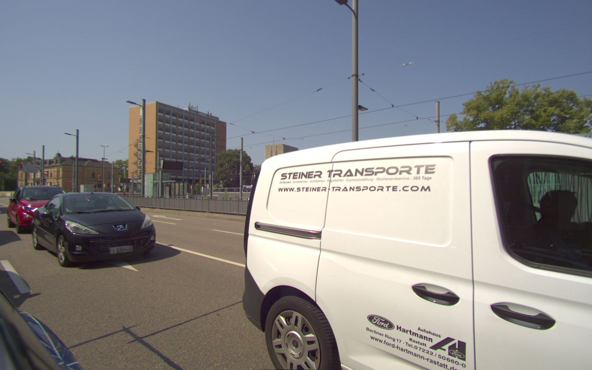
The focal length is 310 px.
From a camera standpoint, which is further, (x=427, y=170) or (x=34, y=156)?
(x=34, y=156)

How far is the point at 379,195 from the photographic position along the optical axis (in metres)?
1.93

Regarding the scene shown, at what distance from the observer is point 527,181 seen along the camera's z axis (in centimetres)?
146

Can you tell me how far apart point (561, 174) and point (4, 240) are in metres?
12.5

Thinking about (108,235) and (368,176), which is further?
(108,235)

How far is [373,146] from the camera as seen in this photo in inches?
78.2

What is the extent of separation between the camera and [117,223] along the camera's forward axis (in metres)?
6.26

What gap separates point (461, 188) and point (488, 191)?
0.39 ft

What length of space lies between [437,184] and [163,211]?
22.7m

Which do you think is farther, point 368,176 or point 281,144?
point 281,144

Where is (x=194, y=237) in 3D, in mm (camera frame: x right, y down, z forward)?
(-3080, 1653, 9806)

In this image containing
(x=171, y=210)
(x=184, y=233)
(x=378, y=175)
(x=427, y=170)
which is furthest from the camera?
(x=171, y=210)

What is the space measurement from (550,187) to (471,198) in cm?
31

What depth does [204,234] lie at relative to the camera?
10.8 m

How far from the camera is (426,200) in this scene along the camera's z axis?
162 centimetres

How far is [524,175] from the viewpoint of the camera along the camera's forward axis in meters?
1.47

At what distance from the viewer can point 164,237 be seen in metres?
9.48

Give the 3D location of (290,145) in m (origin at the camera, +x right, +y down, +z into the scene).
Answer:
(-0.01, -0.30, 2.51)

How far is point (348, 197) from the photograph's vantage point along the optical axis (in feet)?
6.41

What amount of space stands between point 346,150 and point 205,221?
15159mm

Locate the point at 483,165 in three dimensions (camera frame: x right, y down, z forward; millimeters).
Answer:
(977, -94, 1563)

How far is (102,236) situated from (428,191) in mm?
5921

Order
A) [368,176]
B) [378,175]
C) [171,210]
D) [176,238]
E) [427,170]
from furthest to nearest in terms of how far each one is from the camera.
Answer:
[171,210]
[176,238]
[368,176]
[378,175]
[427,170]
